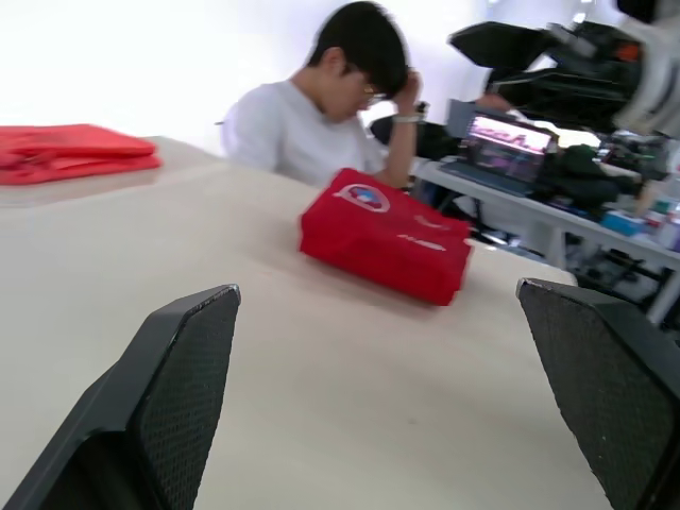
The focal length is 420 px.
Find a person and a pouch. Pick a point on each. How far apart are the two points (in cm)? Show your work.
Person: at (318, 118), depth ≈ 101.4 cm
Pouch: at (385, 233), depth ≈ 41.8 cm
Offset across the image ≈ 32.8 cm
Depth offset = 101.4 - 41.8 = 59.6 cm
Total distance = √(offset across the image² + depth offset²) = √(32.8² + 59.6²) = 68.0 cm
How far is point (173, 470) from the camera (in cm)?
6.5
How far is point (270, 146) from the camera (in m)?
0.864
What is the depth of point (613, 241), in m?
1.140
